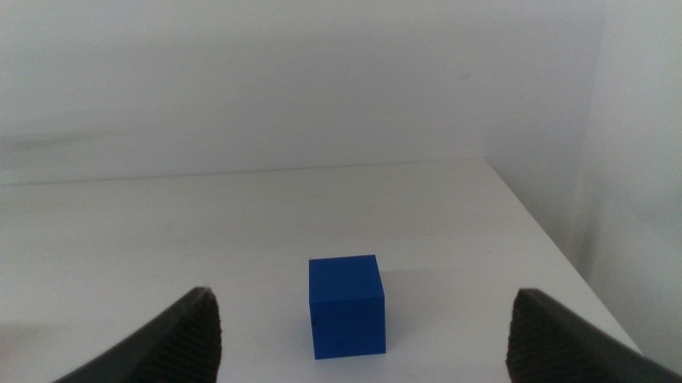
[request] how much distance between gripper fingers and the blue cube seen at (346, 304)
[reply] 7.8 inches away.
